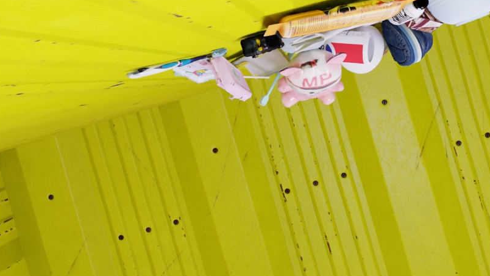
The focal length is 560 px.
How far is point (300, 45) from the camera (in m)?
1.069
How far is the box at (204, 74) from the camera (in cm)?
115.0
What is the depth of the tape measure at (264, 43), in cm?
96.7
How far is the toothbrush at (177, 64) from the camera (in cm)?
100.5
